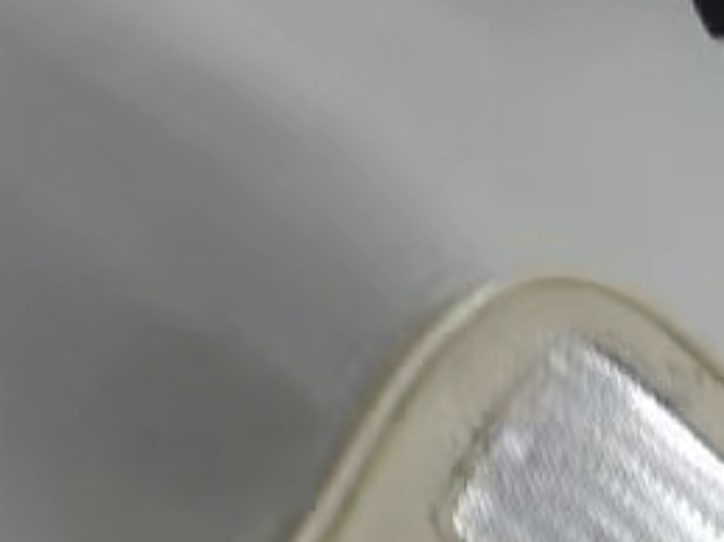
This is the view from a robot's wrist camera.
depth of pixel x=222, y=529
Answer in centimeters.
around 34.7 centimeters
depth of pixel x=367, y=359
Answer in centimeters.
around 39.0 centimeters
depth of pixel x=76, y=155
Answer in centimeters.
around 39.9 centimeters
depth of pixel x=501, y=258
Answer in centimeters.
around 42.1 centimeters
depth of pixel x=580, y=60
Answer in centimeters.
around 48.1 centimeters
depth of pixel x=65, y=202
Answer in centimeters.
around 38.9 centimeters
